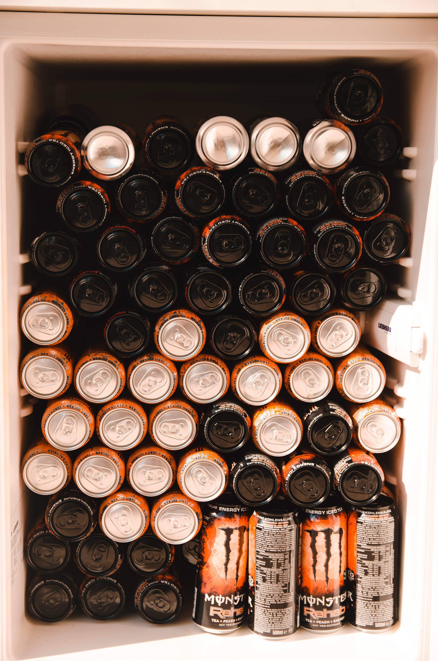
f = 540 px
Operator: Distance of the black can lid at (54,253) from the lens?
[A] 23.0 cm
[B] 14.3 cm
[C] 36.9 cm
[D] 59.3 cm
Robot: [D] 59.3 cm
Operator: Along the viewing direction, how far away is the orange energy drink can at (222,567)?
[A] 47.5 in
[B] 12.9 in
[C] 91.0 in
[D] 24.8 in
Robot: [D] 24.8 in
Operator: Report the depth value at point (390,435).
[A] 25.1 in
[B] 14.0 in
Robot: [A] 25.1 in
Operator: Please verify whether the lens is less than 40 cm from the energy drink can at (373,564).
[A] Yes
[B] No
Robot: [B] No
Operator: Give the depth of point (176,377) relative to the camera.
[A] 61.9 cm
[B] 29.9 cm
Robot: [A] 61.9 cm
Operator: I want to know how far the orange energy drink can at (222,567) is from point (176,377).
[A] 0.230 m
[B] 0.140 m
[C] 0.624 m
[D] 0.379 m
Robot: [A] 0.230 m
